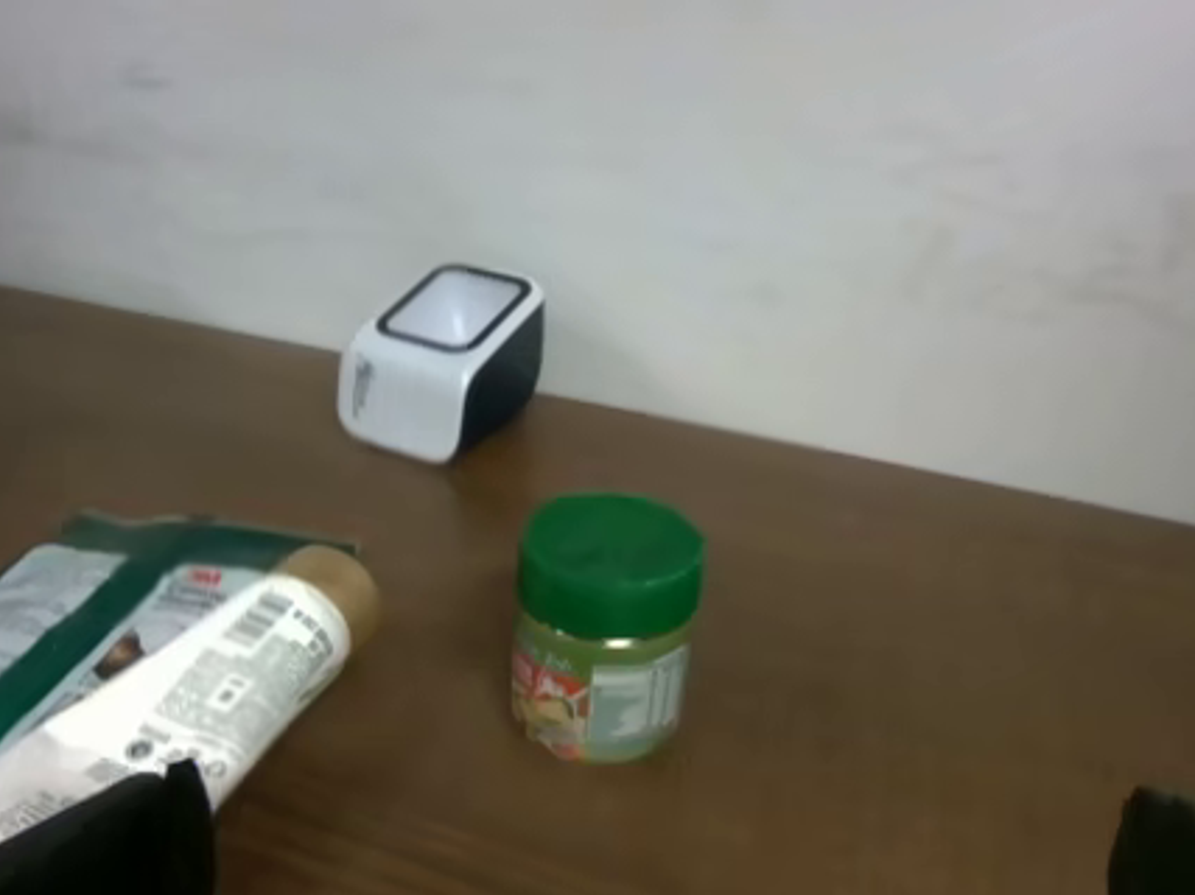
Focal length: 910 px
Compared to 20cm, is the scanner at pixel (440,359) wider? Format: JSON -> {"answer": false}
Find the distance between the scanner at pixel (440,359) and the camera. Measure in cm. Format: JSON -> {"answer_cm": 53.0}
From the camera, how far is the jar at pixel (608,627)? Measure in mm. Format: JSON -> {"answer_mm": 307}
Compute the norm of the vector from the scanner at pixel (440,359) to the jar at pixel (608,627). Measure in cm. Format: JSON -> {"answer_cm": 27.7}
